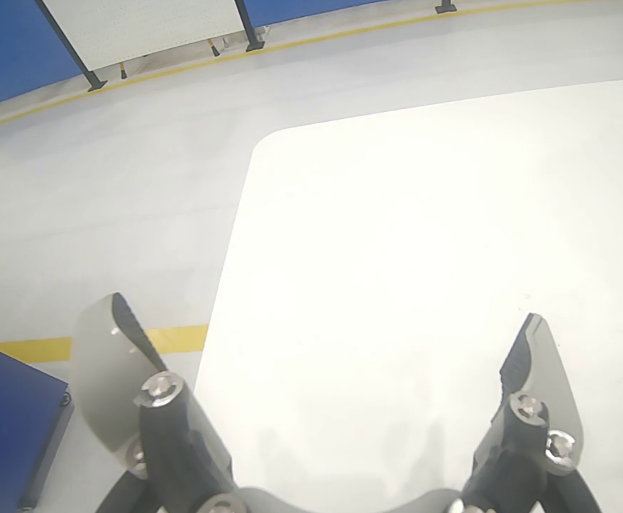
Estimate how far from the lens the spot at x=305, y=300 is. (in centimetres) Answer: 34.2 cm
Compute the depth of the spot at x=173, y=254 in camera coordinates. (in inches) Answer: 58.9 in
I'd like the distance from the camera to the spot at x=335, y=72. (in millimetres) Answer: 2287 mm
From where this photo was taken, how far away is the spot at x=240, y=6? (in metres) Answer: 2.764 m
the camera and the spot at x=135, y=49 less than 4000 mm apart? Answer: Yes
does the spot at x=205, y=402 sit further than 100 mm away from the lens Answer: Yes
